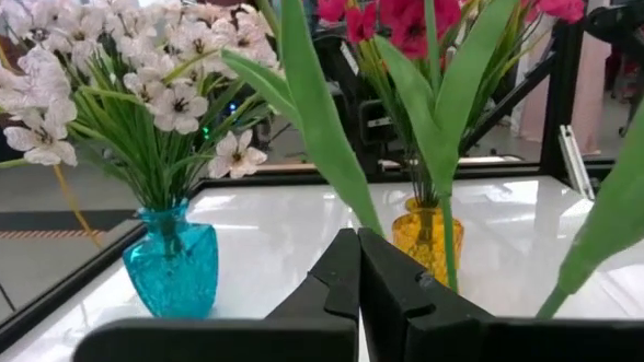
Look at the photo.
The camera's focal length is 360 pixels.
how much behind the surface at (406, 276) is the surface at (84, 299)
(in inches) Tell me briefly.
Something like 13.8 inches.

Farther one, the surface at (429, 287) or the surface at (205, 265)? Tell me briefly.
My answer is the surface at (205, 265).

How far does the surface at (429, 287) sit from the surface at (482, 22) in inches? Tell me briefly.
Around 6.0 inches, point to point.

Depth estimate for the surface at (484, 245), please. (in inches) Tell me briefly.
18.7 inches or so.

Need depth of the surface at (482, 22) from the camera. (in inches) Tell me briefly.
The depth is 6.8 inches.

